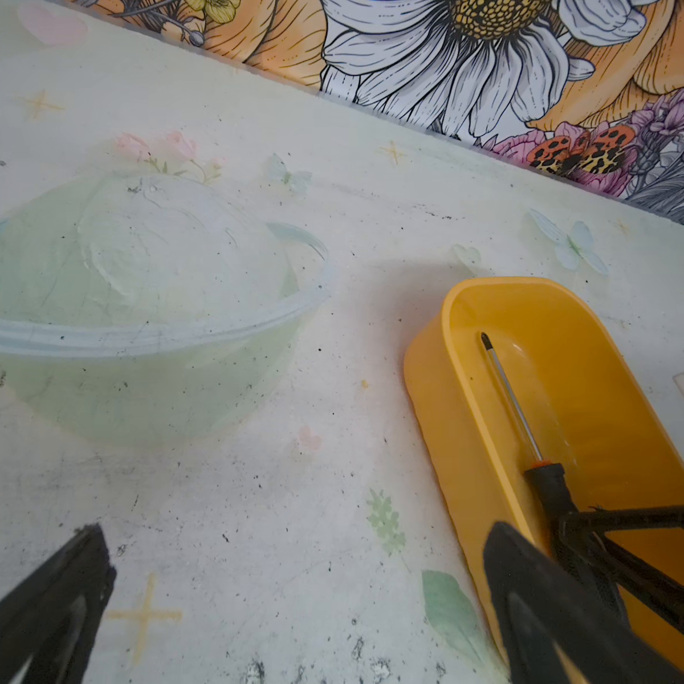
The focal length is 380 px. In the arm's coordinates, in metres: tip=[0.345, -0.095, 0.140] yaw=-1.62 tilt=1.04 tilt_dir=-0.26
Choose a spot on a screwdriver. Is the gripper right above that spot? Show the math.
Screwdriver: at (546, 480)
Going straight down, the gripper lands at: (214, 566)
Gap right in the picture ≈ 0.230 m
Gap up in the picture ≈ 0.049 m
Picture right, in the arm's axes = (cos(yaw), sin(yaw)) = (cos(-1.62), sin(-1.62)) = (-0.049, -0.999)
Picture up, in the arm's axes = (-sin(yaw), cos(yaw)) = (0.999, -0.049)
Move = gap right * picture right + gap up * picture up = 0.230 * (-0.049, -0.999) + 0.049 * (0.999, -0.049) = (0.038, -0.232) m
New position = tip + move = (0.345, -0.095) + (0.038, -0.232) = (0.383, -0.327) m
Length of the move = sqrt(0.038^2 + (-0.232)^2) = 0.235 m
Lined up (within 0.02 m)? 0.235 >= 0.02, so no
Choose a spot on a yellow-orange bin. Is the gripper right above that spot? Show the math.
Yellow-orange bin: at (595, 423)
Going straight down, the gripper lands at: (214, 566)
Gap right in the picture ≈ 0.288 m
Gap up in the picture ≈ 0.091 m
Picture right, in the arm's axes = (cos(yaw), sin(yaw)) = (cos(-1.62), sin(-1.62)) = (-0.049, -0.999)
Picture up, in the arm's axes = (-sin(yaw), cos(yaw)) = (0.999, -0.049)
Move = gap right * picture right + gap up * picture up = 0.288 * (-0.049, -0.999) + 0.091 * (0.999, -0.049) = (0.077, -0.292) m
New position = tip + move = (0.345, -0.095) + (0.077, -0.292) = (0.422, -0.387) m
Length of the move = sqrt(0.077^2 + (-0.292)^2) = 0.302 m
Lined up (within 0.02 m)? 0.302 >= 0.02, so no
